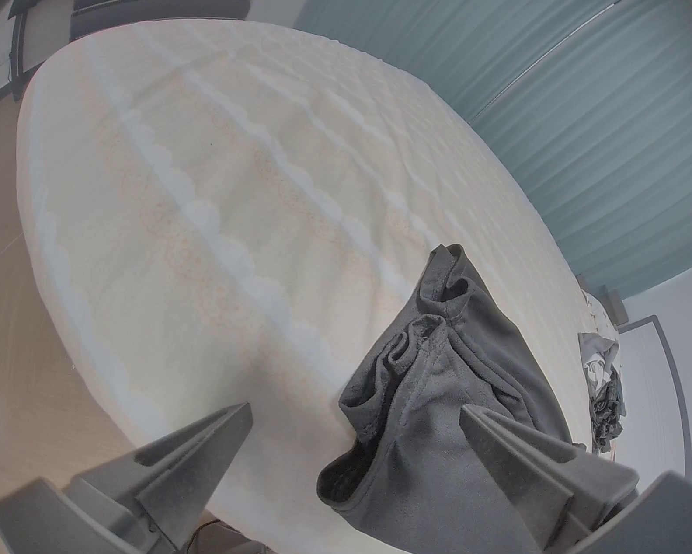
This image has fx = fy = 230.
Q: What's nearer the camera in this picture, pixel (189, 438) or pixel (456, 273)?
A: Pixel (189, 438).
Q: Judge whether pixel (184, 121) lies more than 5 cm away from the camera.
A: Yes.
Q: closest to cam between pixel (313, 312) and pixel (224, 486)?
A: Pixel (224, 486).
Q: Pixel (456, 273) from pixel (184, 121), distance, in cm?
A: 23.5 cm.
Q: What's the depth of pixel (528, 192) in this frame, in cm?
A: 122.4 cm.
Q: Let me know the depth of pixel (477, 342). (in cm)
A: 16.8 cm.
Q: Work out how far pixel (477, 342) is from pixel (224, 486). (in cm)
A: 19.5 cm.
